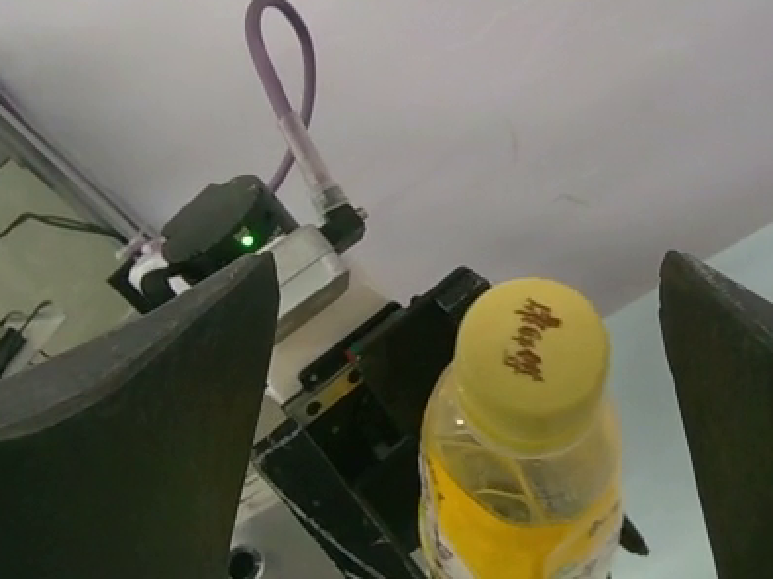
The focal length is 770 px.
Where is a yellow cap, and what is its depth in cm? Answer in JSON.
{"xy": [532, 342], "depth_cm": 15.9}
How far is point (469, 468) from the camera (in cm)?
18.8
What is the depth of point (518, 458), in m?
0.174
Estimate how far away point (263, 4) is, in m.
0.742
